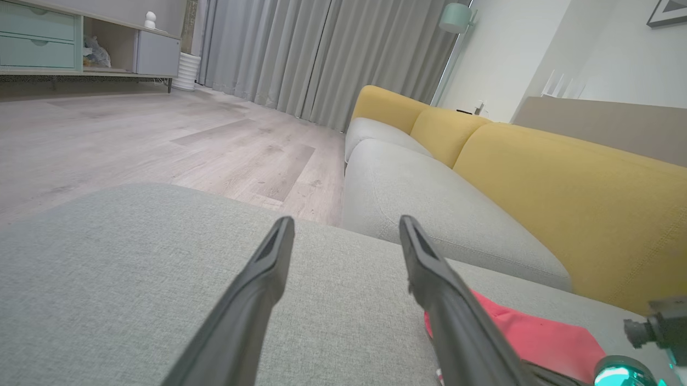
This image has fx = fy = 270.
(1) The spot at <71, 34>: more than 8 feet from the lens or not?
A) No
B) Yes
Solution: A) No
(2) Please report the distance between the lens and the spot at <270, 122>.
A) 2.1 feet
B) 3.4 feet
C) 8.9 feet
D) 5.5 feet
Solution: C) 8.9 feet
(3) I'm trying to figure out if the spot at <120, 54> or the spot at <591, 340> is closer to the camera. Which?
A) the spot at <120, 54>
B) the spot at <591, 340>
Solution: B) the spot at <591, 340>
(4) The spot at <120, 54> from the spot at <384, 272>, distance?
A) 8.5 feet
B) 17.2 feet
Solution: A) 8.5 feet
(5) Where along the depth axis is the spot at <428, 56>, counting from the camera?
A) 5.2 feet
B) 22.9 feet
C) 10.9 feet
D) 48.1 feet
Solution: C) 10.9 feet
